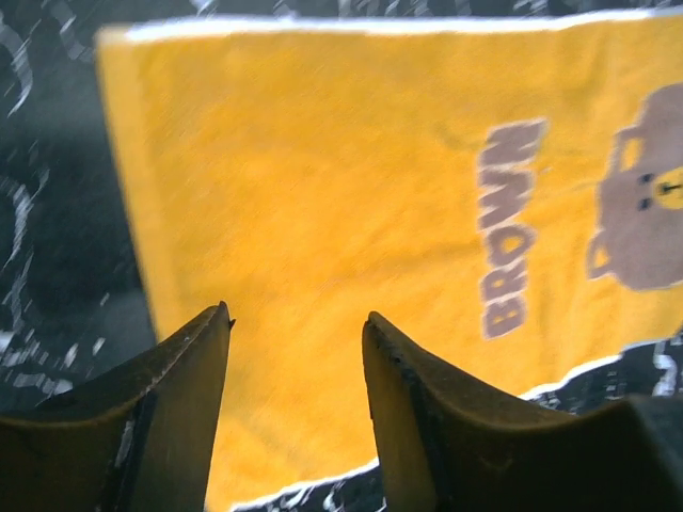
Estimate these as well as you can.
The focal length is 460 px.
### Of the spot at [445, 314] and the spot at [29, 123], which one is farther from the camera?
A: the spot at [29, 123]
B: the spot at [445, 314]
B

### Say how far the spot at [162, 79] is from the spot at [597, 61].
A: 13.2 cm
B: 26.3 cm
C: 6.7 cm
B

### How far back from the spot at [568, 239] is the spot at [635, 351] along the optical axis?
A: 6.9 cm
B: 10.6 cm
A

### Quick one: depth of the spot at [162, 79]?
A: 18.9 cm
B: 29.8 cm
A

### Estimate how far the spot at [635, 351] lies from the spot at [29, 123] in the physical scene.
A: 77.7 cm
B: 44.0 cm
B

### camera to the spot at [534, 414] distance pls
A: 6.8 cm
B: 4.0 cm
A

### i need the depth for the spot at [597, 61]
A: 30.0 cm
B: 53.8 cm
A

